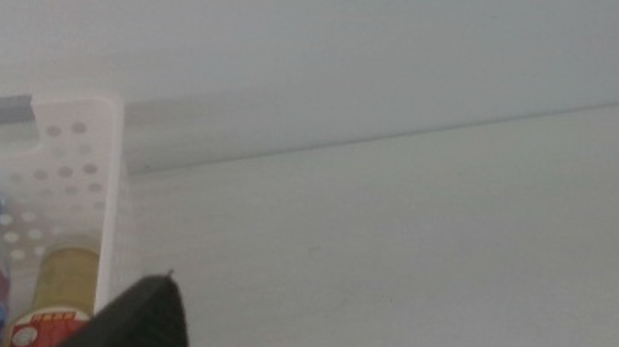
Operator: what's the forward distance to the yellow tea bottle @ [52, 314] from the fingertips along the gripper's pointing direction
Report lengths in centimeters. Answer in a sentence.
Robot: Along where the gripper points, the separation between its tips and the yellow tea bottle @ [52, 314] is 29.8 cm.
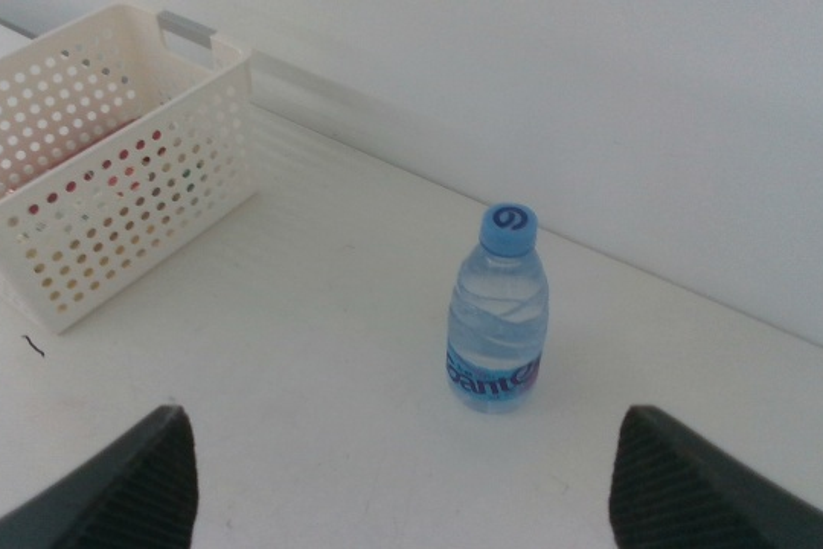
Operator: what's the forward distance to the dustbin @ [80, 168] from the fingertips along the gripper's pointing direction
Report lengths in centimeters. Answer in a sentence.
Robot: Along where the gripper points, the separation between its tips and the dustbin @ [80, 168] is 37.4 cm.
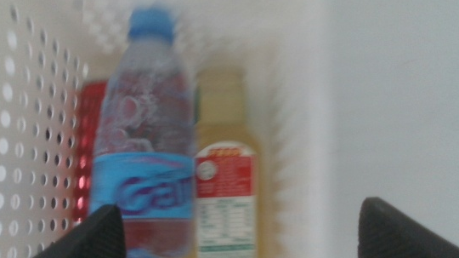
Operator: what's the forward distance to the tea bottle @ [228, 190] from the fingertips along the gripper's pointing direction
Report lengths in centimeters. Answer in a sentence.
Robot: Along where the gripper points, the separation between its tips and the tea bottle @ [228, 190] is 12.5 cm.
